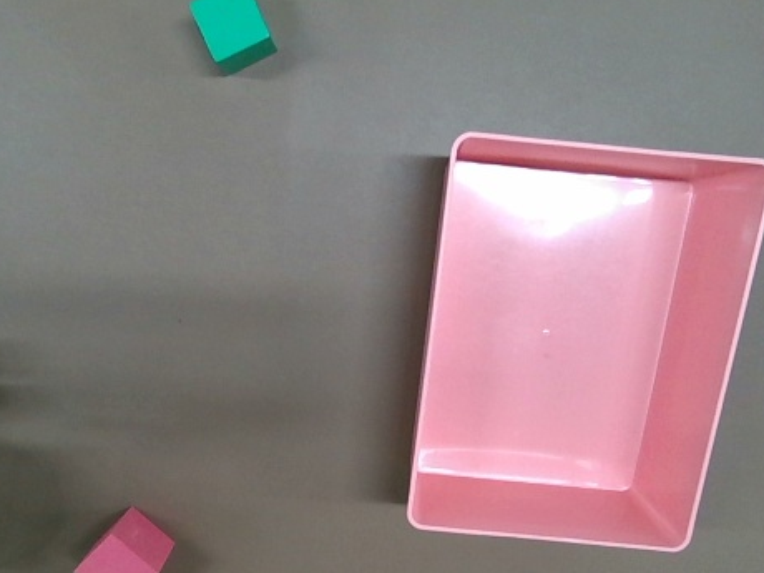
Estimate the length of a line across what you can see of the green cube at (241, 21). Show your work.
Actual size ≈ 4.8 cm
Edge pixels: (205, 38), (261, 13)
Size in pixels = √((261 - 205)² + (38 - 13)²) = 61 px
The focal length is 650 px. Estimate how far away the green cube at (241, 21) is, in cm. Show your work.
Distance = focal length × actual size / size in pixels = 650 × 4.8 / 61 = 51.1 cm
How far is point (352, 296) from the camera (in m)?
0.602
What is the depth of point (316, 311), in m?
0.607
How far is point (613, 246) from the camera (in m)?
0.581
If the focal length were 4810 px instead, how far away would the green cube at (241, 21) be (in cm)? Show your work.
Distance = focal length × actual size / size in pixels = 4810 × 4.8 / 61 = 378.5 cm
